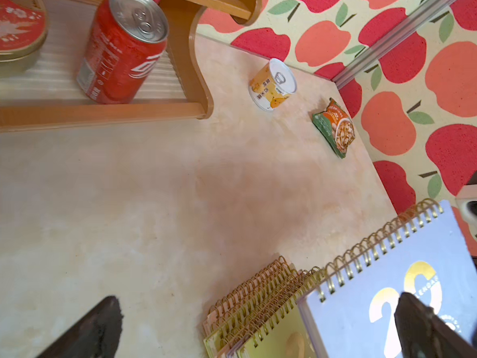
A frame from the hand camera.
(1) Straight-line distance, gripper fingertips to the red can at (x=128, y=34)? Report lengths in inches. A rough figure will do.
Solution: 9
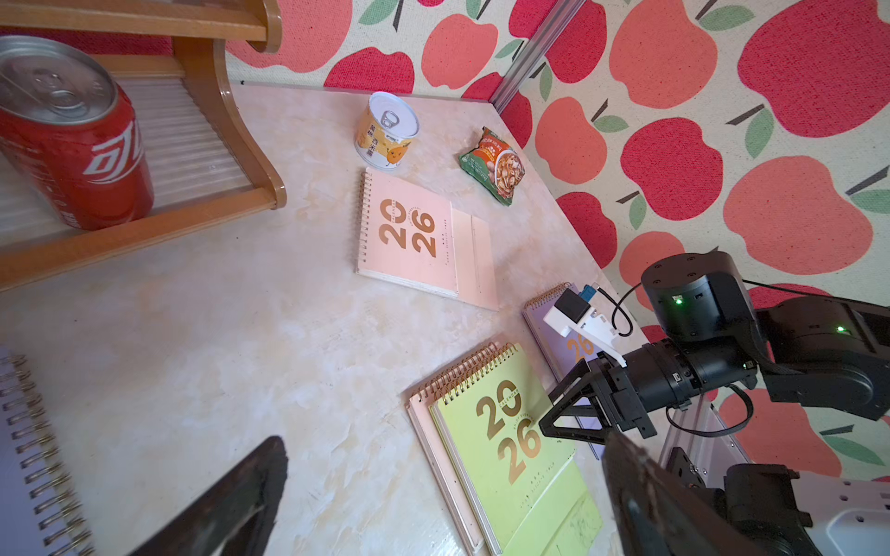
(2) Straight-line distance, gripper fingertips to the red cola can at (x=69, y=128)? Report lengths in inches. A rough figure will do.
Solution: 10
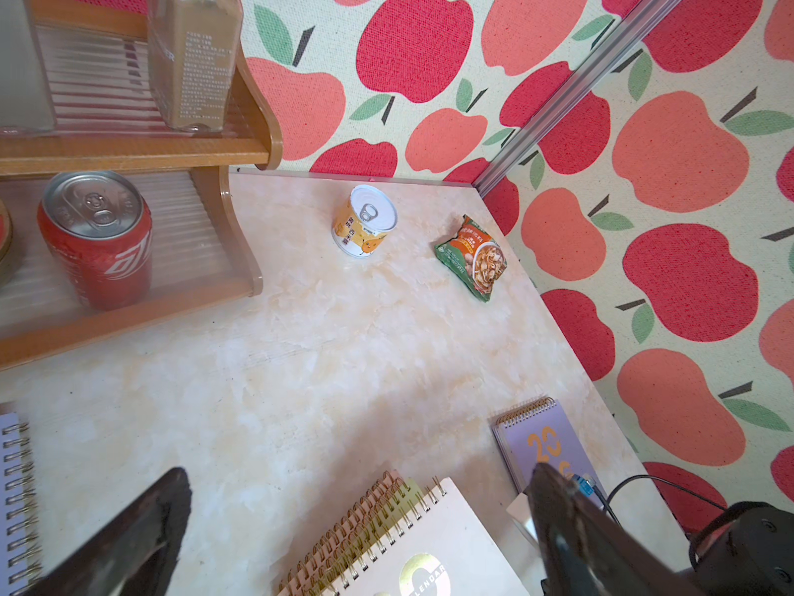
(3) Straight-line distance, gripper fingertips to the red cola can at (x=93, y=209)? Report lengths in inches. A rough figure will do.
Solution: 9
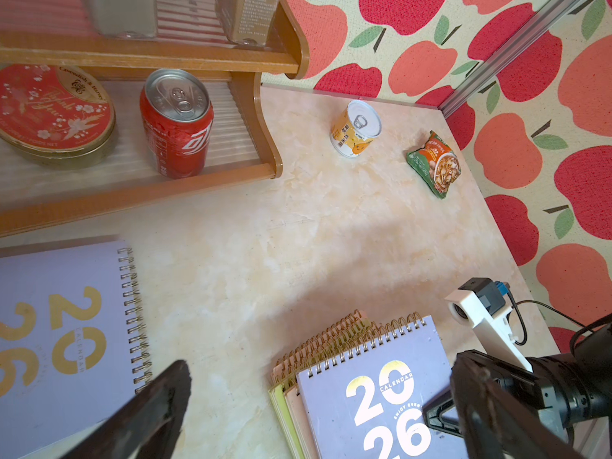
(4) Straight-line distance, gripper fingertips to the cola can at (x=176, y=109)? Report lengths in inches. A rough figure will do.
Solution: 9
